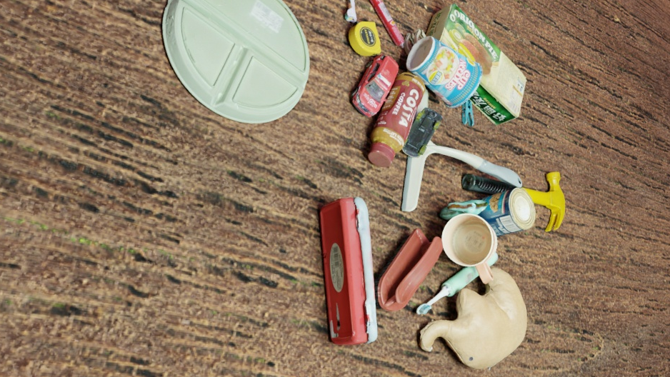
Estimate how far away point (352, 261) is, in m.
0.887
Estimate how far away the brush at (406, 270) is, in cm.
100.2
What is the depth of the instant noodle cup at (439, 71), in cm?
115.4
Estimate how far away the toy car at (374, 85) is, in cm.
109.0
